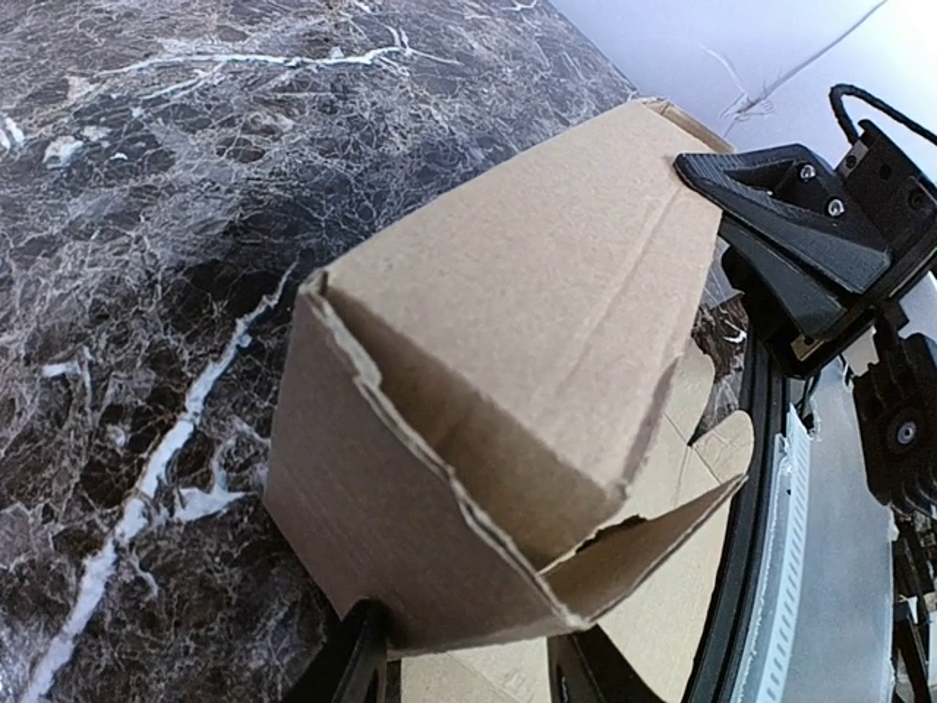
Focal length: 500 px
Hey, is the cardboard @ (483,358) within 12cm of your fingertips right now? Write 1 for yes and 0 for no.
1

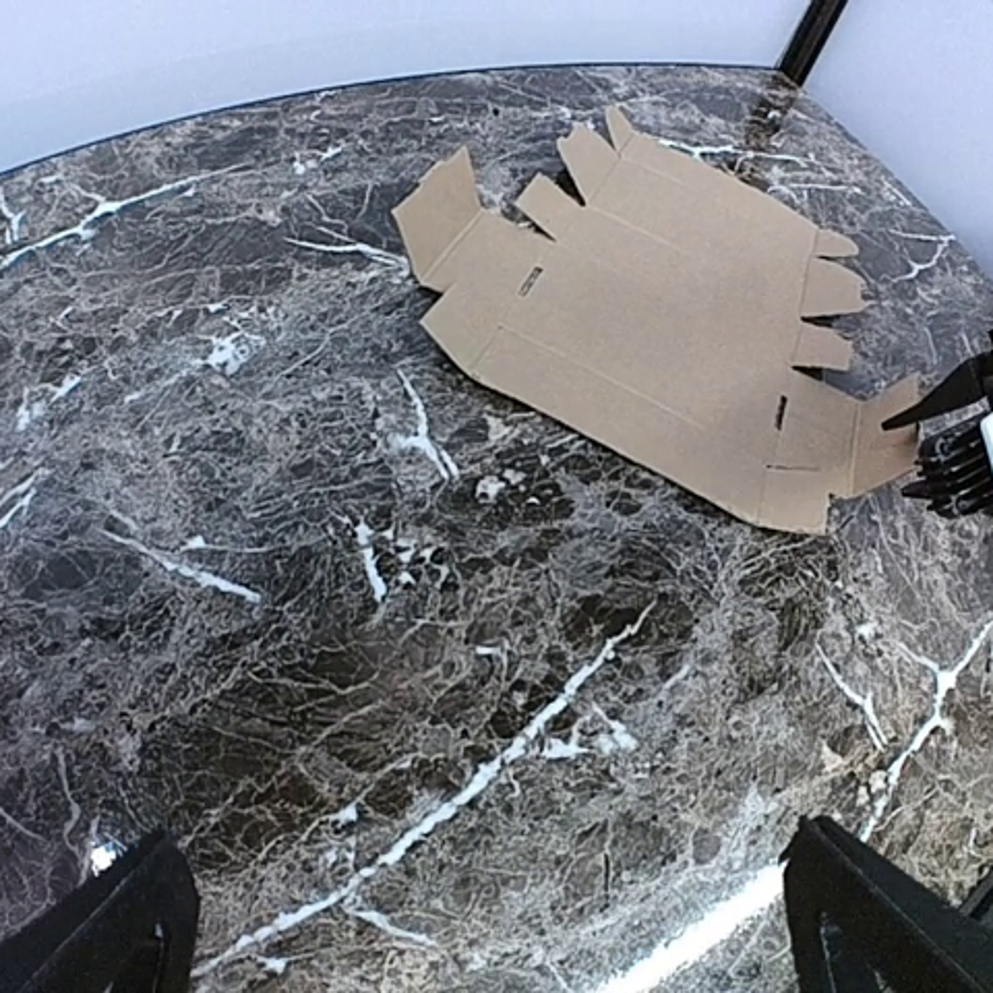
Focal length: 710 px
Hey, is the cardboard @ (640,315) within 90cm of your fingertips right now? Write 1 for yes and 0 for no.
1

